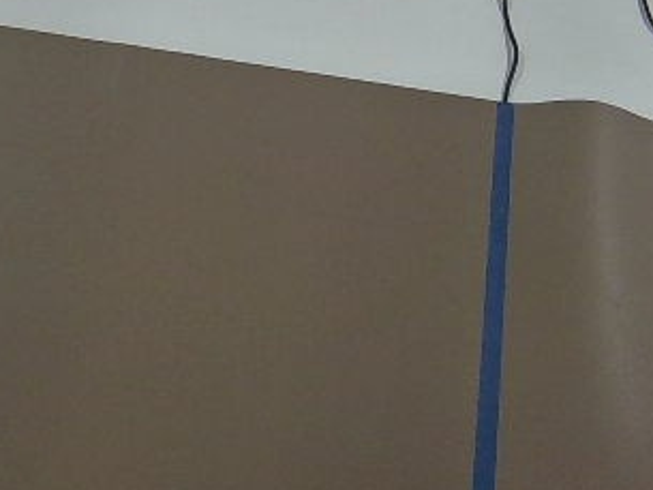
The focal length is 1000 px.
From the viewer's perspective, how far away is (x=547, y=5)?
0.790 m

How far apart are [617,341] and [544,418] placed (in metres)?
0.059

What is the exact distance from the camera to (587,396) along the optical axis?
48.0cm

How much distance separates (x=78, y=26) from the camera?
2.446 feet

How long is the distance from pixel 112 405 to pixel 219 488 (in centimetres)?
6.4

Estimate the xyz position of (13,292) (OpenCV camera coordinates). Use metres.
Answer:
(-0.155, 0.023, 0.495)

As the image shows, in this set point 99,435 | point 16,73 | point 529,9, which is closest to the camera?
point 99,435

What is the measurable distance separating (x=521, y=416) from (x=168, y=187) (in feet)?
0.718

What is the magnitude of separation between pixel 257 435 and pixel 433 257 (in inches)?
5.23

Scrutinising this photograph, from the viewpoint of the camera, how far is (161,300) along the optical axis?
497 mm

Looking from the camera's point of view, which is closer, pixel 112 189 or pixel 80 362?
pixel 80 362

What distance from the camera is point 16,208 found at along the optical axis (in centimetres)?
52.3

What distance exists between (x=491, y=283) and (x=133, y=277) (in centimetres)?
18.2

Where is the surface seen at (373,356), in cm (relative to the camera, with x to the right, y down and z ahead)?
(2.3, 5.4, 48.6)

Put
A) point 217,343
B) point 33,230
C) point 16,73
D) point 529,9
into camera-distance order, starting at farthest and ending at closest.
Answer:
point 529,9 → point 16,73 → point 33,230 → point 217,343

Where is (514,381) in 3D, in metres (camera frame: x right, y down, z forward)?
(0.091, 0.066, 0.483)

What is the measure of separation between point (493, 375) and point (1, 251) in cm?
25.4

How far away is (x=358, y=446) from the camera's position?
46.0 centimetres

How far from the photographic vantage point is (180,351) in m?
0.482

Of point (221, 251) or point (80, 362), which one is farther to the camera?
point (221, 251)

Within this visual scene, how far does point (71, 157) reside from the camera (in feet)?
1.785

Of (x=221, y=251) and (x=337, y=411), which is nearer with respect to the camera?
(x=337, y=411)

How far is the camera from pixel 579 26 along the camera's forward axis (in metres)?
0.779
